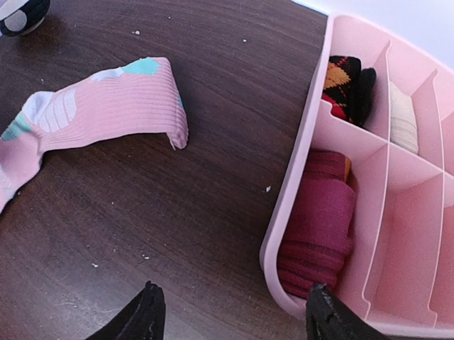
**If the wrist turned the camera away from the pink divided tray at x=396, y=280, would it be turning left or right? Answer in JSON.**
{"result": "left"}

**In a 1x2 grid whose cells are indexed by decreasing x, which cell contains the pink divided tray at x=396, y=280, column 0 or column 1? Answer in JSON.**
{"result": "column 0"}

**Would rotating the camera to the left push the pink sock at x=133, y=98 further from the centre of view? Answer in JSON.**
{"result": "no"}

